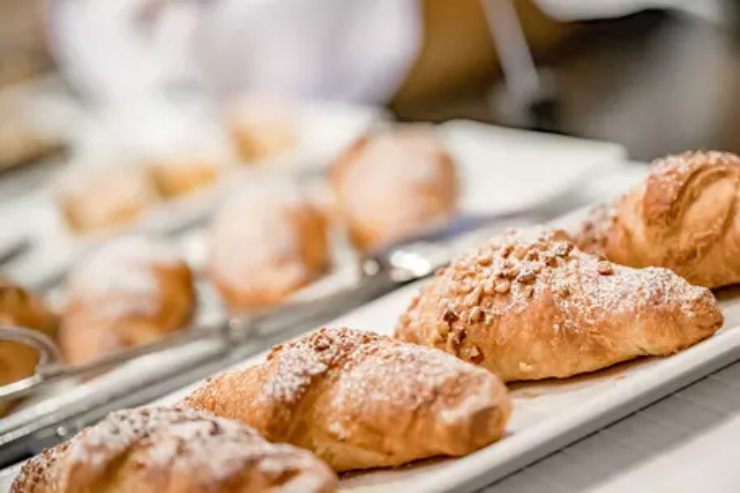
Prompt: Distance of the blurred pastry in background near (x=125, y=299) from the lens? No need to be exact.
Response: around 102 cm

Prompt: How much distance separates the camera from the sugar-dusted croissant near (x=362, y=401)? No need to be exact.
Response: around 68 cm

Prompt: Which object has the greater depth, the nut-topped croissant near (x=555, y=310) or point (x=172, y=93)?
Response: point (x=172, y=93)

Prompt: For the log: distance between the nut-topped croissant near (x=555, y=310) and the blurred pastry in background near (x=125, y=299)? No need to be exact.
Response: around 37 cm

